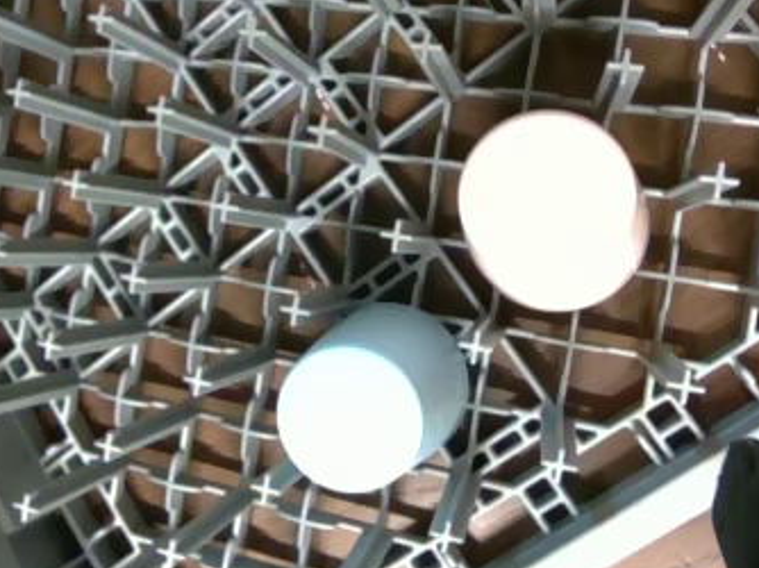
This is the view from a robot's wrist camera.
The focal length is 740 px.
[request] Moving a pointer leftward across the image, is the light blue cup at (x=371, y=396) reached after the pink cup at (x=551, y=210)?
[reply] yes
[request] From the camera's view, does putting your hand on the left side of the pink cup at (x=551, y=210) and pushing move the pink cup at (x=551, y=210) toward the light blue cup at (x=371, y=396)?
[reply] no
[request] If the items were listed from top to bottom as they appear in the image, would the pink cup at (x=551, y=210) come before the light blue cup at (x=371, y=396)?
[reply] yes
